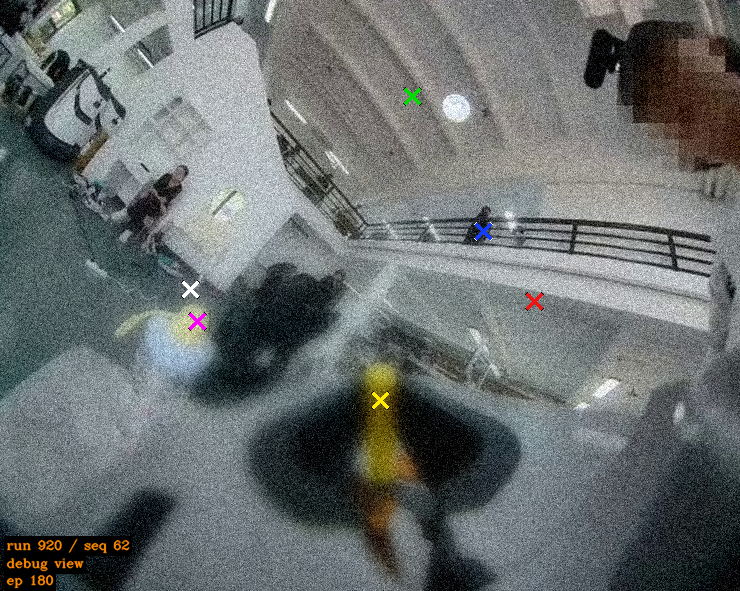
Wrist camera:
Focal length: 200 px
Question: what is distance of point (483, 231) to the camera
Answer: 10.0 ft from the camera.

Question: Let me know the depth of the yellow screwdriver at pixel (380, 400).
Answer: Roughly 0.4 ft.

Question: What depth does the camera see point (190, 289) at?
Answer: Estimated at 7.6 ft.

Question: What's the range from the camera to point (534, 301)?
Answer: Estimated at 6.2 ft.

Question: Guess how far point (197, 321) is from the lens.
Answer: The depth is 0.6 ft.

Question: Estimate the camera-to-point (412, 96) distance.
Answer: It's roughly 12.3 ft from the lens.

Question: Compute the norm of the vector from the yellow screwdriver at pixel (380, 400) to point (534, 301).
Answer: 8.4 ft

